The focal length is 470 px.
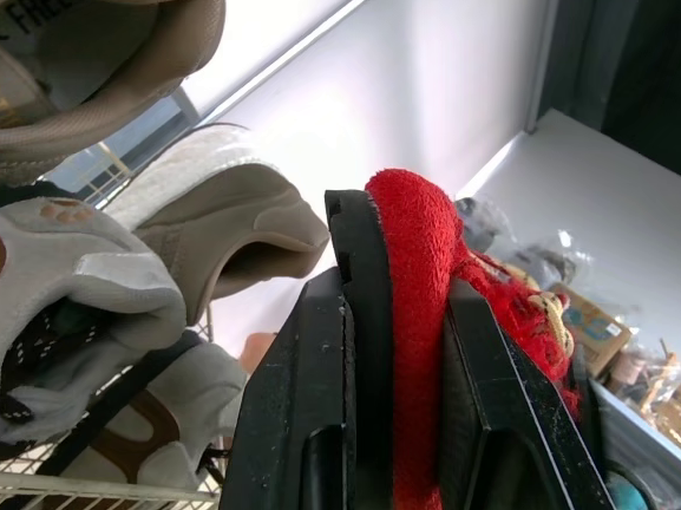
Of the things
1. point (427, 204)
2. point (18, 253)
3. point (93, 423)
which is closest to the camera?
point (427, 204)

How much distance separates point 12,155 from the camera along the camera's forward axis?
0.493ft

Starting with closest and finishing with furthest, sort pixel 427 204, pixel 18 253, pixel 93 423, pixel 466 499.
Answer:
1. pixel 466 499
2. pixel 427 204
3. pixel 18 253
4. pixel 93 423

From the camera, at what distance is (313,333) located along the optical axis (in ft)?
0.23

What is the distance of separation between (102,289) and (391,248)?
9.5 centimetres

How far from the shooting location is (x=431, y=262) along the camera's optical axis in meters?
0.08

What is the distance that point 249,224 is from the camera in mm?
239

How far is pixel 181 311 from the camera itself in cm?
15.5

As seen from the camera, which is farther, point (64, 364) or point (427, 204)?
point (64, 364)

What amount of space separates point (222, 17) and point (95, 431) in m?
0.19

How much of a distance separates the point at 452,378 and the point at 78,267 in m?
0.11

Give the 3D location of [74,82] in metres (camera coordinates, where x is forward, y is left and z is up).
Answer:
(0.184, 0.106, 0.069)

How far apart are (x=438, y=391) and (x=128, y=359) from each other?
0.12m

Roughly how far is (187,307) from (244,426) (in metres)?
0.17

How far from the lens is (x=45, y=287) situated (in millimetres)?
129

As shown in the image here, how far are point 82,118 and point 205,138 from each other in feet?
0.40

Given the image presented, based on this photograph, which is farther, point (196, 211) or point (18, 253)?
point (196, 211)

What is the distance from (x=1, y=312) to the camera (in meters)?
0.12

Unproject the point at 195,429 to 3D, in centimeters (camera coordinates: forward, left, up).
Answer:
(21.5, 6.7, -8.0)

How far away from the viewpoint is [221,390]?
0.736 ft

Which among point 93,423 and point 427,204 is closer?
point 427,204

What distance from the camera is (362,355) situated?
0.08 m

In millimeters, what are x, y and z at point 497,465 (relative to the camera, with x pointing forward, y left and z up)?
(63, -21, -29)
